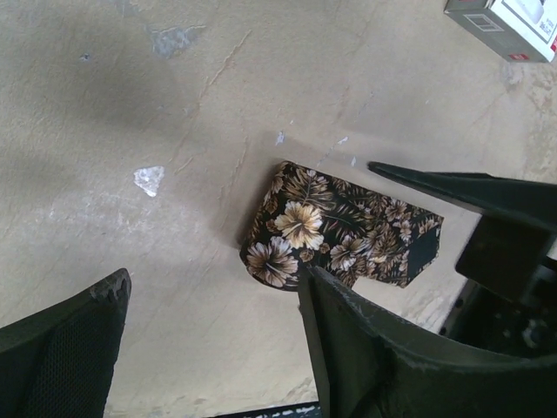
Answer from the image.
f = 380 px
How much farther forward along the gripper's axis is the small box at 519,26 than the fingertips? 186 mm
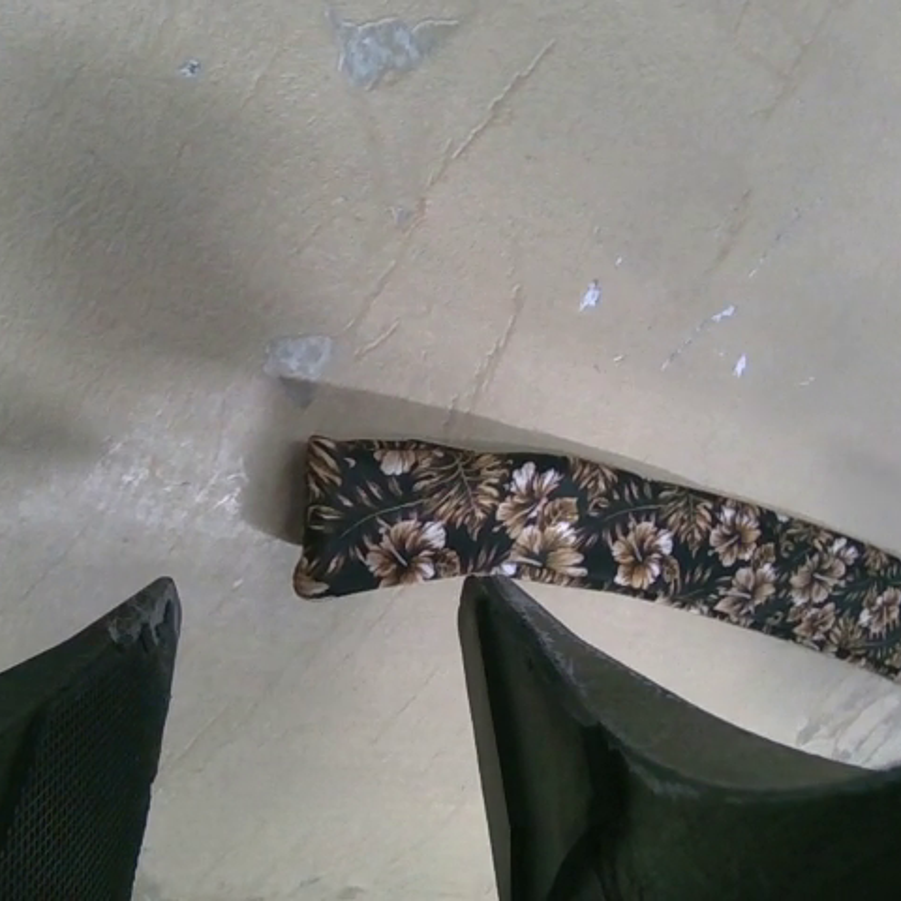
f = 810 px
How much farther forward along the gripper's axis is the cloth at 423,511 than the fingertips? 42 mm
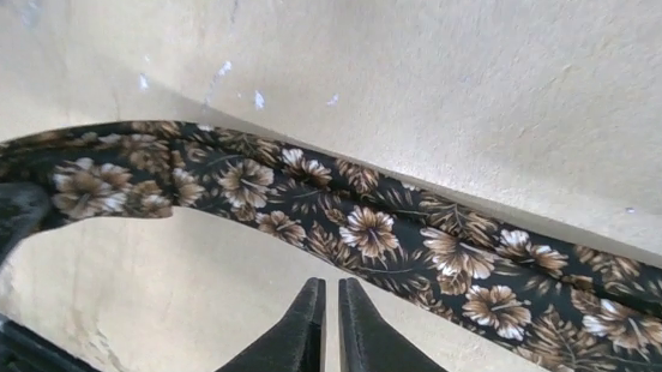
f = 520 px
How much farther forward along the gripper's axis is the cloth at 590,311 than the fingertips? 11 mm
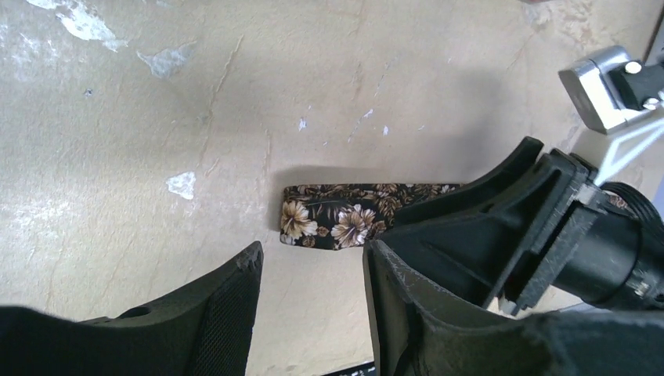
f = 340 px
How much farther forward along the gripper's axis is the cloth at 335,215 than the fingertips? 56 mm
